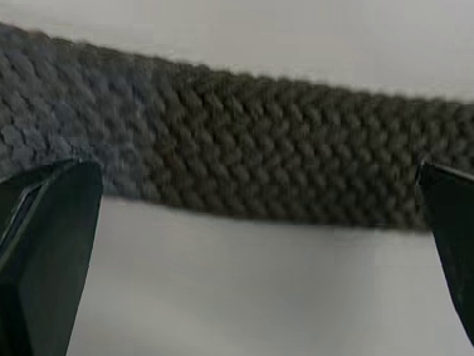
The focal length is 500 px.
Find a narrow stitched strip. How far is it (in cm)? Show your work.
Location: (186, 136)
Edges: (261, 218), (283, 79)
Size in the image = √((283 − 261)² + (218 − 79)²) = 141 px
Physical size ≈ 3.2 cm
Depth = focal length × physical size ÷ size in the image = 500 × 3.2 ÷ 141 = 11.3 cm
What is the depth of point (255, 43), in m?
0.111
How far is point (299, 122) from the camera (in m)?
0.108
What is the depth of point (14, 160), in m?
0.102
